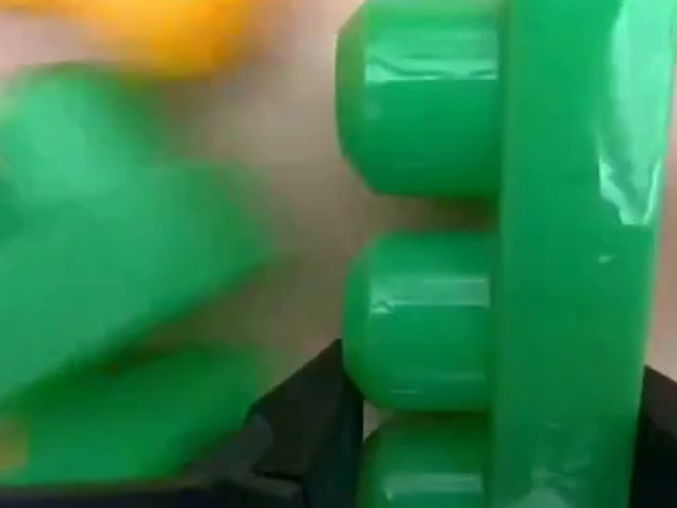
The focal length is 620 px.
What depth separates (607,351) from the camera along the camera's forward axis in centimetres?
6.7

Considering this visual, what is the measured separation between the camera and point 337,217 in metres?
0.111

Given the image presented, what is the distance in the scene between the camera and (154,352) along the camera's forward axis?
11.6 centimetres

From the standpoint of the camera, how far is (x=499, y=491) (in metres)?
0.074

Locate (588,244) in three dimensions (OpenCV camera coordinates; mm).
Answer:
(28, -1, 64)

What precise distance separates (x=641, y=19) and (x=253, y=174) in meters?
0.070

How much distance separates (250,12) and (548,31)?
0.169 feet

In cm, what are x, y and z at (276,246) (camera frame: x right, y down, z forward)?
(-1.1, -0.1, 11.3)

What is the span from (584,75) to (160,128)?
0.074 m

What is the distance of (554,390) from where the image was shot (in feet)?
0.227

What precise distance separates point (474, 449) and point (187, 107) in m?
0.074

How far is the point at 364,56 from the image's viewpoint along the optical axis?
0.072 meters

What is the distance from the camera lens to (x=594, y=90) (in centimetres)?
6.0

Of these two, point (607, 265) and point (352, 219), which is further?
point (352, 219)

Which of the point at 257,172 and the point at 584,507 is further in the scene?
the point at 257,172

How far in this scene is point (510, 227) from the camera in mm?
66

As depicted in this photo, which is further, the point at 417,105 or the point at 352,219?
the point at 352,219

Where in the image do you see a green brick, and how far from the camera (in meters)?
[529, 255], 0.066 meters
